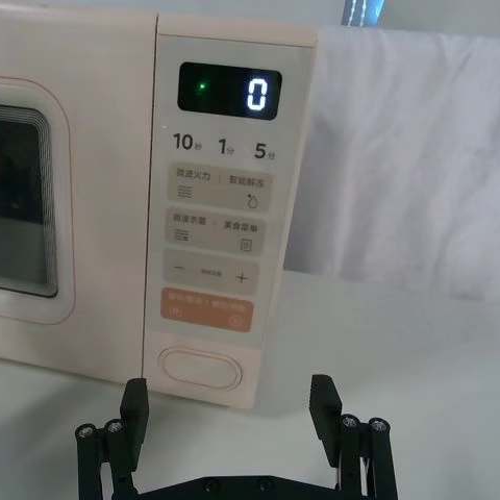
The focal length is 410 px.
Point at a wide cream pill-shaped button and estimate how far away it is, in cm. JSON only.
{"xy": [199, 368], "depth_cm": 28.1}
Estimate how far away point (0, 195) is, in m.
0.26
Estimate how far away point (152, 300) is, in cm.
26.7
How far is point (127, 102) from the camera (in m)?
0.22
